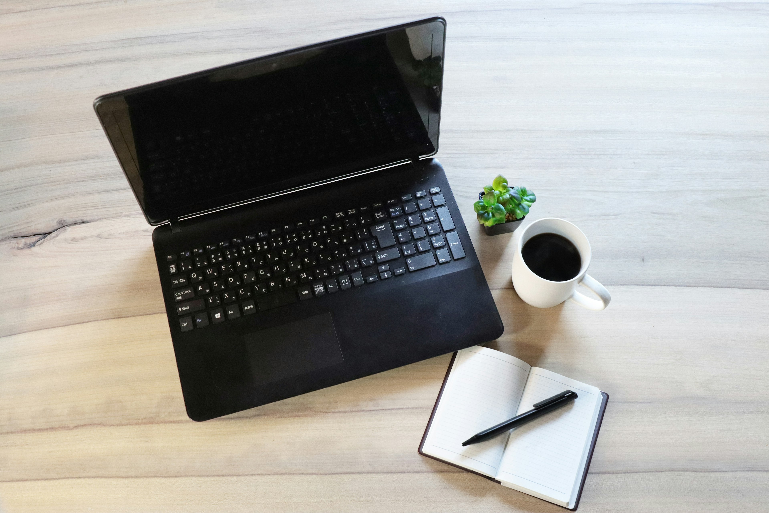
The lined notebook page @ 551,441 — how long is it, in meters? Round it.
roughly 0.13 meters
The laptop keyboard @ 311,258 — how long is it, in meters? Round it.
roughly 0.33 meters
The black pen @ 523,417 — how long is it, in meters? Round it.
roughly 0.13 meters
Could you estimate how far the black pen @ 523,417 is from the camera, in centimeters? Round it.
roughly 69 centimeters
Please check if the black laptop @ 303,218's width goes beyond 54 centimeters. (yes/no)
no
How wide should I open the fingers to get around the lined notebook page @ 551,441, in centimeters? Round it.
roughly 8 centimeters
